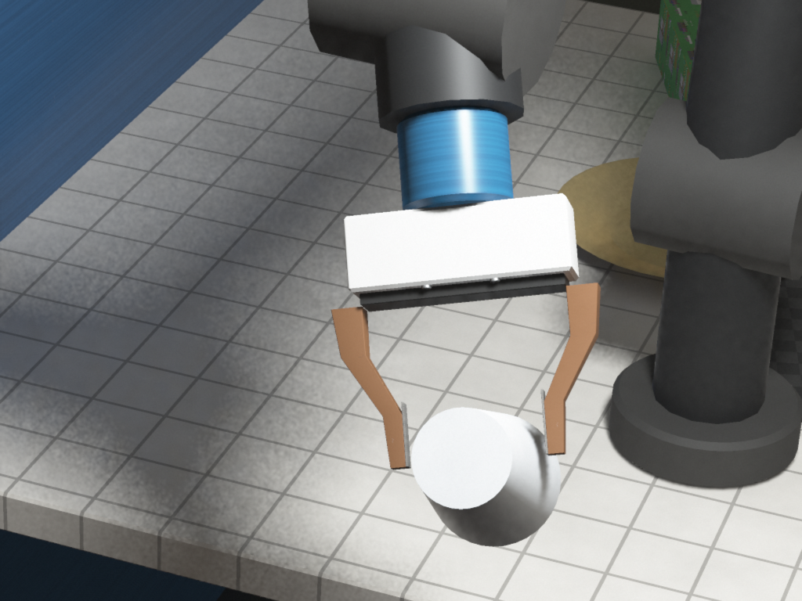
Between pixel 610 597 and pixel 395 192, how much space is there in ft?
1.770

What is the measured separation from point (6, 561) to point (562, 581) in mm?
630

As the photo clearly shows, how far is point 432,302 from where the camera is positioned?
1.300 meters

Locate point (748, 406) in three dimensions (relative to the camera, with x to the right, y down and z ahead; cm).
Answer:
(22.5, 6.9, 170.5)

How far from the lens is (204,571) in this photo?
5.343 ft

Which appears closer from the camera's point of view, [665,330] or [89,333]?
[665,330]

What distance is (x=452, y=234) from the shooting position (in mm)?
1284

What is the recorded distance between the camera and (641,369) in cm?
175.7

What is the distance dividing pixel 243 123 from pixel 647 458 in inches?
22.71

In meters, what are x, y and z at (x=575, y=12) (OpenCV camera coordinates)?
(0.157, -0.259, 2.367)

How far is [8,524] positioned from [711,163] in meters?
0.498

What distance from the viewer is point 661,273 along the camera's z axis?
191.3 cm

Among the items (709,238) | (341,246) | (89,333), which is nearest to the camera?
(709,238)

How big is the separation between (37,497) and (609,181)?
59.2 centimetres

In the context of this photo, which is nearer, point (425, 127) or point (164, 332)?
point (425, 127)

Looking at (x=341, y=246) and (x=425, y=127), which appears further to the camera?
(x=341, y=246)

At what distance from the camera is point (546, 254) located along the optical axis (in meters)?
1.274

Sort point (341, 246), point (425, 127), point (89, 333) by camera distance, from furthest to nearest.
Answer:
point (341, 246) → point (89, 333) → point (425, 127)

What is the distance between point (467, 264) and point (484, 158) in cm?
5.3

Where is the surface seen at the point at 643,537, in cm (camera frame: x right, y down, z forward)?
(15.2, 14.9, 164.8)

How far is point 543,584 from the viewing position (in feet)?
5.245

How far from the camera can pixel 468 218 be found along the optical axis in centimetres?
128.4

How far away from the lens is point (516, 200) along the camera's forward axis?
128.2 cm
